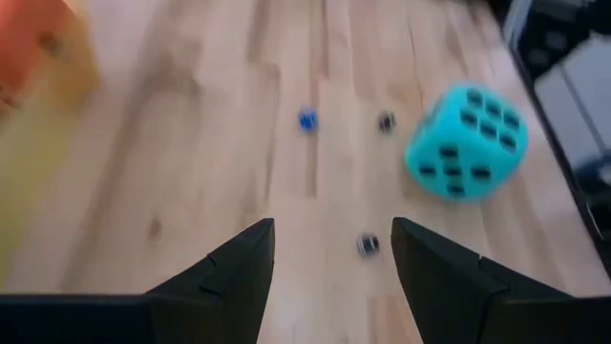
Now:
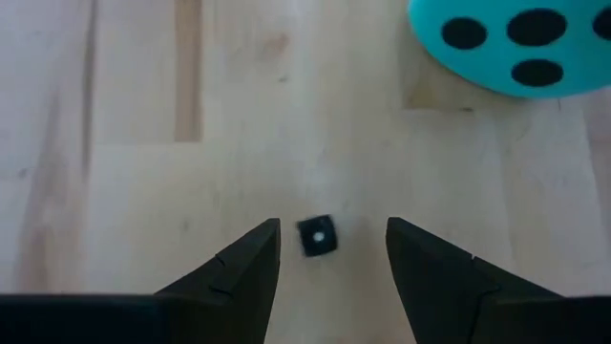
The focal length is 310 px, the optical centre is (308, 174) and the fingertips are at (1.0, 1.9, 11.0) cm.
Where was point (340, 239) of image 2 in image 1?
[380, 248]
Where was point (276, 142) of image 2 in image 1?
[348, 203]
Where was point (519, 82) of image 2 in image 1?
[451, 194]
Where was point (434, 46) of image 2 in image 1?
[415, 174]
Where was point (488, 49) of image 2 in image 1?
[437, 178]
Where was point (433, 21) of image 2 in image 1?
[415, 164]
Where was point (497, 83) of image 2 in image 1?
[442, 194]
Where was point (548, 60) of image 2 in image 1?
[459, 186]
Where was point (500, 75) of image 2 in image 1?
[443, 189]
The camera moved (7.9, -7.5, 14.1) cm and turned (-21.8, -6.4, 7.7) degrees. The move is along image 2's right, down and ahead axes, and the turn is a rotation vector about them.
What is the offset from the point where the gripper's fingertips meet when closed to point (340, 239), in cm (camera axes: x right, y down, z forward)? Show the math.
Match in image 1: (380, 248)
Lens distortion: small
With the camera's turn undone = (380, 248) rotated by (21.8, 6.4, -7.7) degrees = (418, 116)
Parallax in y = 116 − 239 = -123 px
Pixels from centre = 116 − 174 = -58 px
Depth = (focal length × move down − pixels from centre × move ahead) / parallax = (310 × (-7.5) − (-58) × 14.1) / (-123) = (-2325 − (-817.8)) / (-123) = -1507.2 / (-123) = 12.3 cm
Right of the camera = (x − centre x) × depth / focal length = (340 − 308) × 12.3 / 310 = 1.3 cm
Down from the camera = (y − centre y) × depth / focal length = (239 − 174) × 12.3 / 310 = 2.6 cm
From the fingertips = (right, down, depth) − fingertips = (1.3, 2.6, 12.3) − (1.0, 1.9, 11.0) = (0.3, 0.7, 1.3) cm
Between the fingers? maybe
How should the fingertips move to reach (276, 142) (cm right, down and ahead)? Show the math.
Match in image 1: (348, 203)
Lens distortion: small
With the camera's turn undone = (348, 203) rotated by (21.8, 6.4, -7.7) degrees = (382, 73)
Parallax in x = 382 − 276 = 106 px
Pixels from centre = 382 − 308 = 74 px
Depth = (focal length × move right − pixels from centre × move ahead) / parallax = (310 × 7.9 − 74 × 14.1) / 106 = (2449 − 1043.4) / 106 = 1405.6 / 106 = 13.3 cm
Right of the camera = (x − centre x) × depth / focal length = (276 − 308) × 13.3 / 310 = -1.4 cm
Down from the camera = (y − centre y) × depth / focal length = (142 − 174) × 13.3 / 310 = -1.4 cm
From the fingertips = (right, down, depth) − fingertips = (-1.4, -1.4, 13.3) − (1.0, 1.9, 11.0) = (-2.4, -3.3, 2.3) cm
Between the fingers? no
